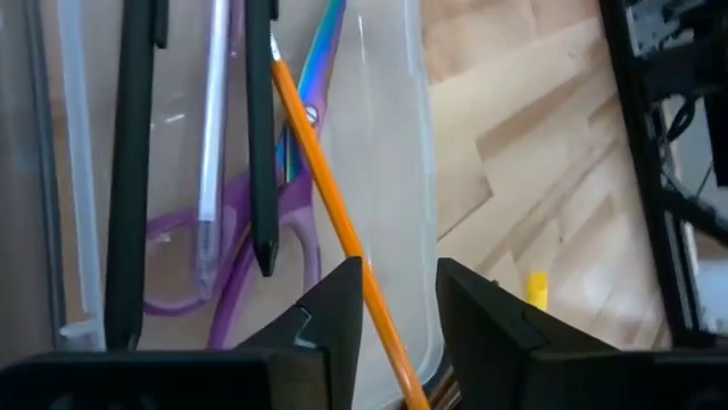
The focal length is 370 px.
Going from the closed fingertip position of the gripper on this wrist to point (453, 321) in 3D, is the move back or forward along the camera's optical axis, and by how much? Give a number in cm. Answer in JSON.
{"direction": "back", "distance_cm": 2.0}

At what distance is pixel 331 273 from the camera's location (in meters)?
0.092

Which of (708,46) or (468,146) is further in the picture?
(708,46)

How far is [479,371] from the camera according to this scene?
0.247 ft

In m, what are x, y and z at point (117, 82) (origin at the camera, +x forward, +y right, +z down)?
(0.122, -0.083, -0.042)

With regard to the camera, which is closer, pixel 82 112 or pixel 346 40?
pixel 82 112

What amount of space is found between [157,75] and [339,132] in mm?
83

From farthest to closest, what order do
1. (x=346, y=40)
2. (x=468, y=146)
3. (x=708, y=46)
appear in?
(x=708, y=46) > (x=468, y=146) > (x=346, y=40)

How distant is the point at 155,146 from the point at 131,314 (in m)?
0.057

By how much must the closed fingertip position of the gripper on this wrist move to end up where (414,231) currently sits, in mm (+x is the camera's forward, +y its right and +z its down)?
(108, 18, -6)

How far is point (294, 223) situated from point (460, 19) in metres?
0.190

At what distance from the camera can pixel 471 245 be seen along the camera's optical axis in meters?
0.249

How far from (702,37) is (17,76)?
0.526 m

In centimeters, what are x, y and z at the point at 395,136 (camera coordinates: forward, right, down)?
(21.1, 1.6, -4.2)

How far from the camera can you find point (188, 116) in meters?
0.138

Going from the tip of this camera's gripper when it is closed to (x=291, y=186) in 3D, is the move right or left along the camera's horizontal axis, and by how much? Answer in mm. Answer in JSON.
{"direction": "left", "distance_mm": 42}

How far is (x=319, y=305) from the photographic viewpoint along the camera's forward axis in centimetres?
7.4

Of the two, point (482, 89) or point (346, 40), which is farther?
point (482, 89)

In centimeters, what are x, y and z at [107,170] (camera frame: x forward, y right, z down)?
(12.1, -8.6, -1.3)

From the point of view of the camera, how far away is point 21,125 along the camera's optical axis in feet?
0.365

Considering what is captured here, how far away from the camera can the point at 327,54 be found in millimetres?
171

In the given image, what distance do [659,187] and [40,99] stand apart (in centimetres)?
55.8

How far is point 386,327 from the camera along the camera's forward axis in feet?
0.492

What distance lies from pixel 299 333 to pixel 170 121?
0.107m

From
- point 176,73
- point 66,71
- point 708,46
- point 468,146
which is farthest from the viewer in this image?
point 708,46

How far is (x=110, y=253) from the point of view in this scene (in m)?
0.111

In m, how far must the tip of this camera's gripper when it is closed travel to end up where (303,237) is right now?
0.063
